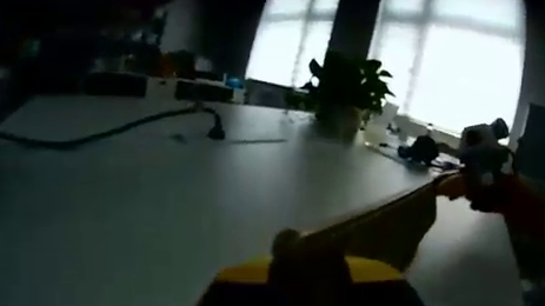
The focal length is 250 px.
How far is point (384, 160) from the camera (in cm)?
72.0
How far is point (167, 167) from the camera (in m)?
0.30
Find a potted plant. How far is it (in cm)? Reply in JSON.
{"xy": [346, 91], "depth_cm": 101.2}
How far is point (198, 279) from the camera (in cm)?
14.3
